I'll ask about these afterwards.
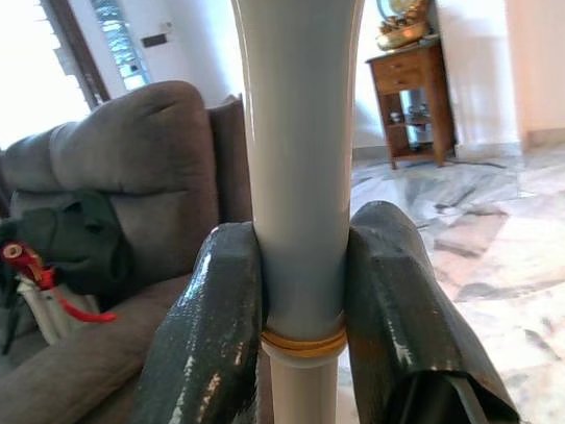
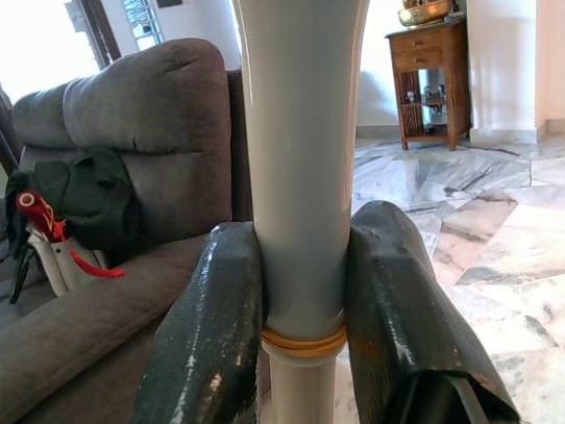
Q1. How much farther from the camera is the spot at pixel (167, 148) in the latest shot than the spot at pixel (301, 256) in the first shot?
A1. 76.1 centimeters

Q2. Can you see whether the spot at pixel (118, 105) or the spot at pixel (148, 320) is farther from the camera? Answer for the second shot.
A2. The spot at pixel (118, 105)

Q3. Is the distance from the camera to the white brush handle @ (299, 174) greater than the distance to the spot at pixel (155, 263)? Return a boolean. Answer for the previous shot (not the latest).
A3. False

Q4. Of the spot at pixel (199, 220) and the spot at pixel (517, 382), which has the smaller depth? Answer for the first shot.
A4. The spot at pixel (199, 220)

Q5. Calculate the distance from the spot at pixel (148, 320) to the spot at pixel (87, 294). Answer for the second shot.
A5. About 12.5 centimeters

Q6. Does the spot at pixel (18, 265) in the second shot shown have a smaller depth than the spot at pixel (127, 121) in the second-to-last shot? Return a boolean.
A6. False

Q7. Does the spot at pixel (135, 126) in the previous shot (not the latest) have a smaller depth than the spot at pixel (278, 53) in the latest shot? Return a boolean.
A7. False

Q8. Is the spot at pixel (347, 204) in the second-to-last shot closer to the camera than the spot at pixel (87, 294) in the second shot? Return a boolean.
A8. True

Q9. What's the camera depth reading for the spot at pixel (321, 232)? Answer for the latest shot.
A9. About 8.2 centimeters

